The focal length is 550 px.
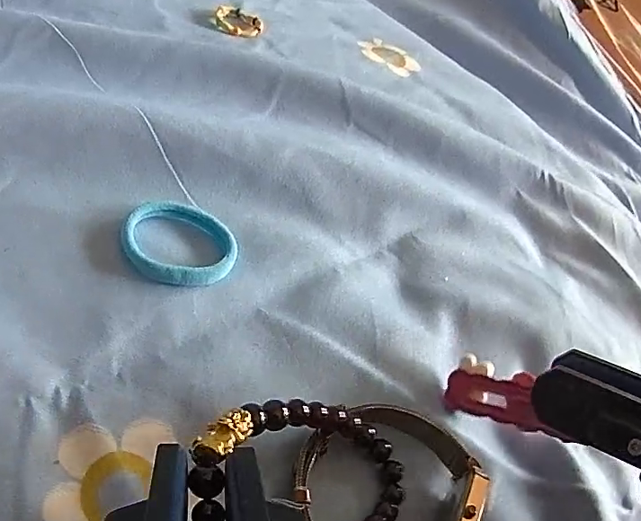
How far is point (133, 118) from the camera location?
21.3cm

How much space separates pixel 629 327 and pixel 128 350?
0.250 metres

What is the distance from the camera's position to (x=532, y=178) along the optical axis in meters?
0.305

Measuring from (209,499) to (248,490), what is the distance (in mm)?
27

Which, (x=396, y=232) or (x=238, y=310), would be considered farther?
(x=396, y=232)

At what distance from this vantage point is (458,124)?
1.002ft

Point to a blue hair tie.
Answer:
(179, 245)

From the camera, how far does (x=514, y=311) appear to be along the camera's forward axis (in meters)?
0.233

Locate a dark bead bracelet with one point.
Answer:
(354, 433)

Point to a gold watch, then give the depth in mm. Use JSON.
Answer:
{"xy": [461, 513], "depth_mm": 146}

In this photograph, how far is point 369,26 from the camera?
15.90 inches

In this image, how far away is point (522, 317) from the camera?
9.12 inches

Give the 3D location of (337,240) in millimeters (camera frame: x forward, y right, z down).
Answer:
(225, 7, -8)

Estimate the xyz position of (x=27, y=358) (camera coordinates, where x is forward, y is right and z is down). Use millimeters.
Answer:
(147, -87, 29)

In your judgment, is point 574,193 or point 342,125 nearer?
point 342,125

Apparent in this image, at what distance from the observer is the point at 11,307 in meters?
0.155

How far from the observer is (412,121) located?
11.23 inches

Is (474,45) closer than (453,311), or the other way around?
(453,311)

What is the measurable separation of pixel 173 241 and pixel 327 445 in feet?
0.290

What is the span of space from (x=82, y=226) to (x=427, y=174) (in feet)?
0.546

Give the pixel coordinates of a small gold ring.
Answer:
(237,22)
